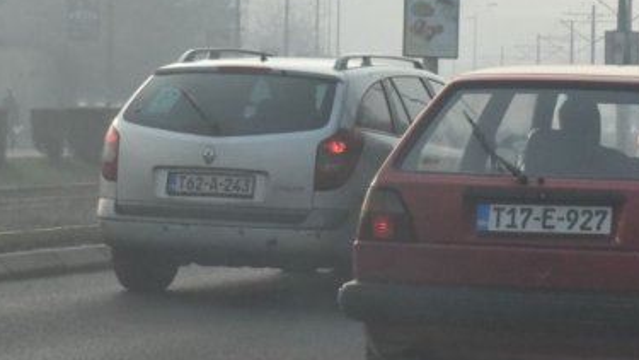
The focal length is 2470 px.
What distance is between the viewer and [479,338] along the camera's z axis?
30.4 ft

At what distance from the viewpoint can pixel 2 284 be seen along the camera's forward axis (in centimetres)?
1616

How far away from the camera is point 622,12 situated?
2061 inches

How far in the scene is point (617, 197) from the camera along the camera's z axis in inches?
362

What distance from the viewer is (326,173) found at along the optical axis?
1463 cm

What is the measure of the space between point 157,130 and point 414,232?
565 cm

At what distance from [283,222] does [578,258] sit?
553cm

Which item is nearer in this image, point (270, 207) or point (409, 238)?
point (409, 238)

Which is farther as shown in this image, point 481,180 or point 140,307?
point 140,307

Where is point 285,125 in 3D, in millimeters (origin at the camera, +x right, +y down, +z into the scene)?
(-204, -327, 14805)

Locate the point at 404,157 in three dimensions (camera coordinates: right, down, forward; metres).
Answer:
(0.33, -0.09, 9.69)

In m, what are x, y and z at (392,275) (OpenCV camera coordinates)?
(0.28, 0.37, 9.49)

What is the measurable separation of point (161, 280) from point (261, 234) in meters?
1.37

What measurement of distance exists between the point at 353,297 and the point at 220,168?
5.27 metres

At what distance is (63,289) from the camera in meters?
15.8

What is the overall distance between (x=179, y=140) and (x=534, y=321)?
19.7ft

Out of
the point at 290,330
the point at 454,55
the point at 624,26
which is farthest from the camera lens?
the point at 624,26

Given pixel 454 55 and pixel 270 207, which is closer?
pixel 270 207

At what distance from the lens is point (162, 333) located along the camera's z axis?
13004 millimetres

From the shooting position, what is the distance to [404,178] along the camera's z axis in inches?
378

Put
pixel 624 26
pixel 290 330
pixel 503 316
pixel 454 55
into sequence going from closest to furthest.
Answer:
1. pixel 503 316
2. pixel 290 330
3. pixel 454 55
4. pixel 624 26

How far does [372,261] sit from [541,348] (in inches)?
30.8

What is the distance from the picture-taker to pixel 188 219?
14.7m
